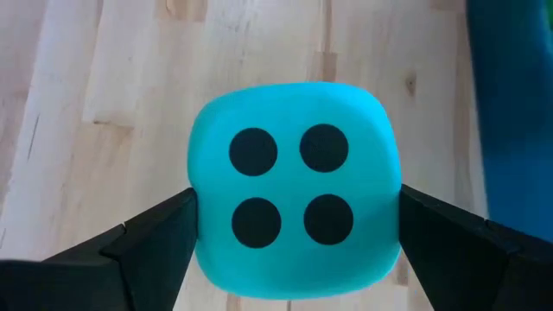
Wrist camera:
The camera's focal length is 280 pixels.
> How big is the sideways gap from the hand to the teal die near (294, 207), and which way? Reply in plain English.
Roughly 0.004 m to the left for the teal die near (294, 207).
